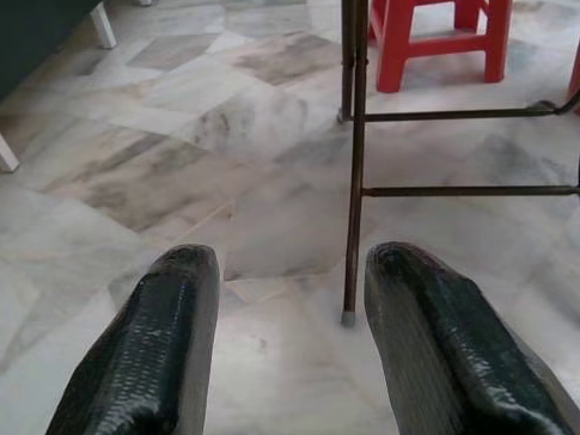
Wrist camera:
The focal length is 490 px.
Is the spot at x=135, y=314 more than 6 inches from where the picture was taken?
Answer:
No
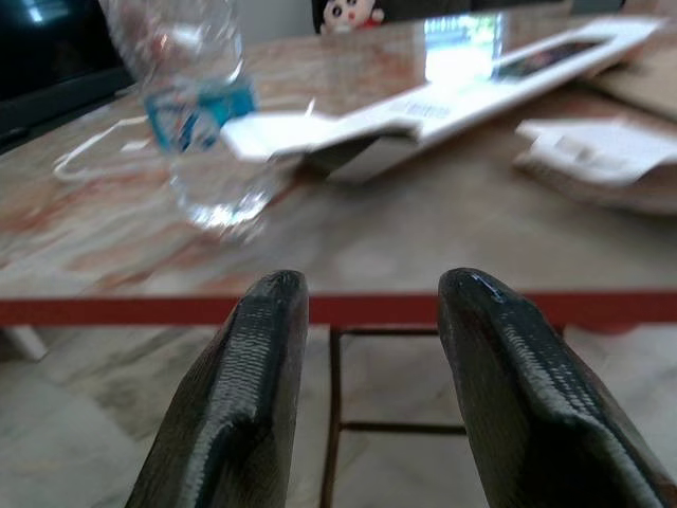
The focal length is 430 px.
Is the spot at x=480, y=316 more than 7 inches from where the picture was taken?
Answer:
No
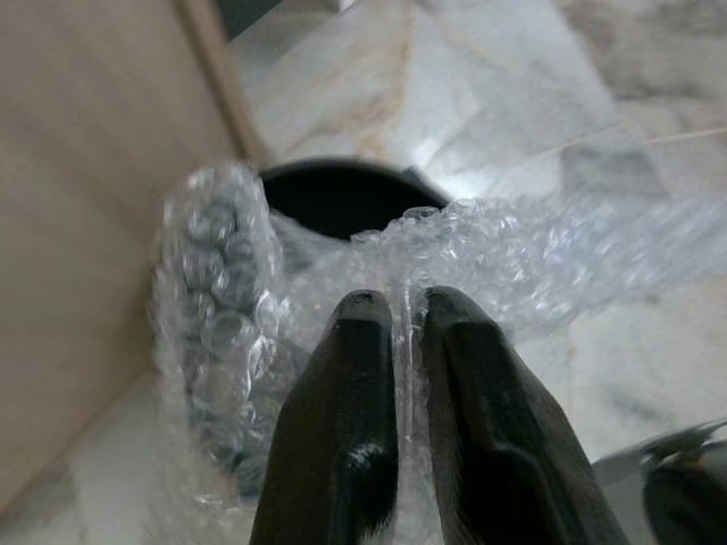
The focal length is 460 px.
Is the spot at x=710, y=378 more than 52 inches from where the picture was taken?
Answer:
No
